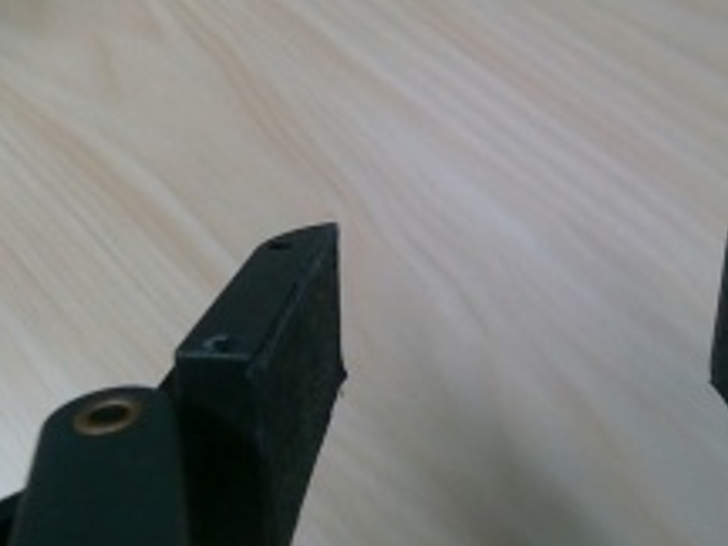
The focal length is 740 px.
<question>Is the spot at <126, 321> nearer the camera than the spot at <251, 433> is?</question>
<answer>No.</answer>
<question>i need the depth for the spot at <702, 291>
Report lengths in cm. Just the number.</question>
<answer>15.3</answer>
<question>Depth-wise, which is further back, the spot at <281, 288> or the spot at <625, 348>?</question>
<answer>spot at <625, 348></answer>
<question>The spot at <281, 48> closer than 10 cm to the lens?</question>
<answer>No.</answer>
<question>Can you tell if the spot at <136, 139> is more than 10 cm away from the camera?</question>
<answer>Yes.</answer>
